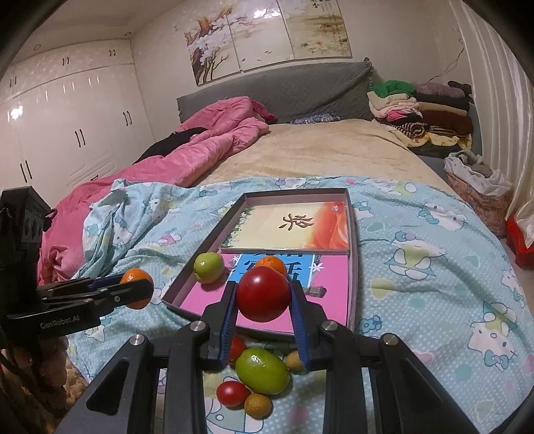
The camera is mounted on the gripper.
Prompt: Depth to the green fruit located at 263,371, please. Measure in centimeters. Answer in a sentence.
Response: The z-distance from the camera to the green fruit located at 263,371 is 15.3 centimeters.

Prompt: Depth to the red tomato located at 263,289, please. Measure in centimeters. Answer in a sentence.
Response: The z-distance from the camera to the red tomato located at 263,289 is 10.0 centimeters.

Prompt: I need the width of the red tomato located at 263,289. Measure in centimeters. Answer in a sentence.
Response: The true width of the red tomato located at 263,289 is 2.9 centimeters.

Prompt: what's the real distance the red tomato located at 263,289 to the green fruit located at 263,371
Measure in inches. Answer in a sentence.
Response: The green fruit located at 263,371 lies at a distance from the red tomato located at 263,289 of about 4.2 inches.

